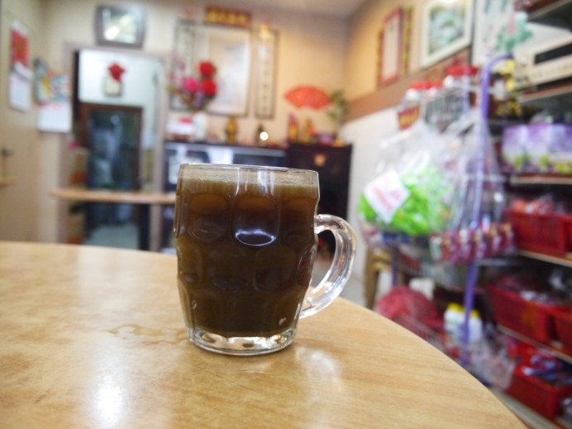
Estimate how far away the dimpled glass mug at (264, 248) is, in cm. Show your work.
Edge pixels: (263, 166), (263, 354)
Actual size ≈ 19.3 cm
Size in the image = 354 - 166 = 188 px
Focal length ≈ 490 px
Distance = focal length × actual size / size in the image = 490 × 19.3 / 188 = 50.3 cm
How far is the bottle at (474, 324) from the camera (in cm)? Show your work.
Edge pixels: (475, 309), (475, 342)
Actual size ≈ 14.8 cm
Size in the image = 342 - 309 = 33 px
Distance = focal length × actual size / size in the image = 490 × 14.8 / 33 = 219.8 cm
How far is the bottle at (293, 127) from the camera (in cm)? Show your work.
Edge pixels: (291, 113), (291, 141)
Actual size ≈ 33.9 cm
Size in the image = 141 - 113 = 28 px
Distance = focal length × actual size / size in the image = 490 × 33.9 / 28 = 593.2 cm
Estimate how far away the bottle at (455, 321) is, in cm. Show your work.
Edge pixels: (457, 303), (452, 337)
Actual size ≈ 15.9 cm
Size in the image = √((457 - 452)² + (337 - 303)²) = 34 px
Distance = focal length × actual size / size in the image = 490 × 15.9 / 34 = 229.1 cm
